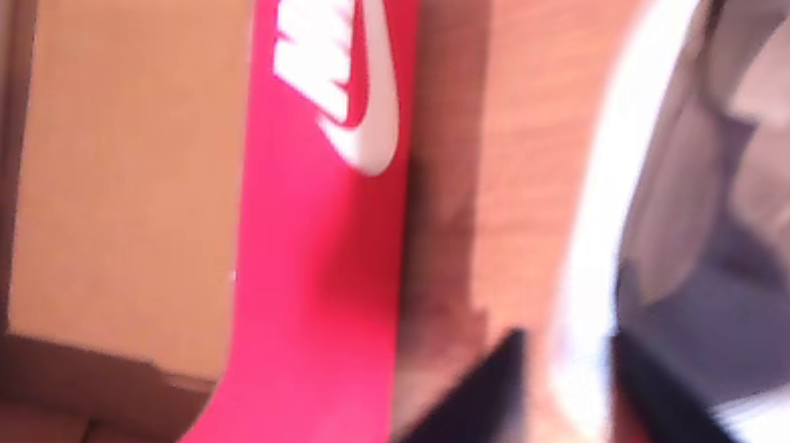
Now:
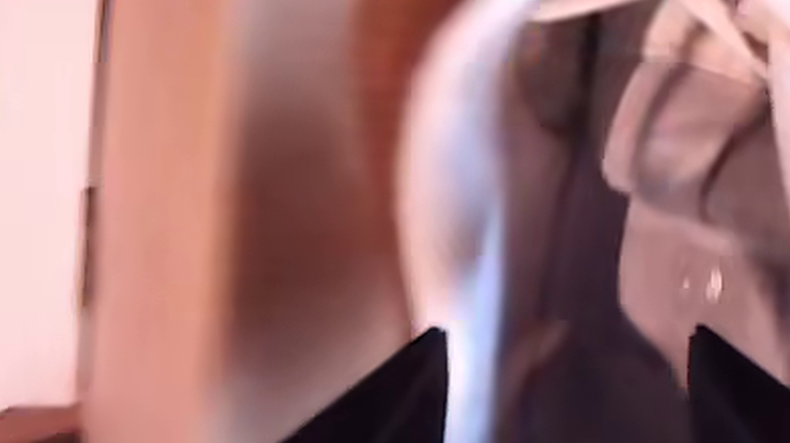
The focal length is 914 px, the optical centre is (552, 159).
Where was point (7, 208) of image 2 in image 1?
out of view
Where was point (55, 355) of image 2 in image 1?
out of view
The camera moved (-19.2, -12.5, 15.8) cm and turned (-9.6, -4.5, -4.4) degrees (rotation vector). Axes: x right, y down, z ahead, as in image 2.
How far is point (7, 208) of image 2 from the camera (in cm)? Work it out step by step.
Match in image 1: out of view, so can't triangulate
Estimated depth ≈ 30.9 cm
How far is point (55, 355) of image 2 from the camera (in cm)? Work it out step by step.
Match in image 1: out of view, so can't triangulate
Estimated depth ≈ 31.8 cm
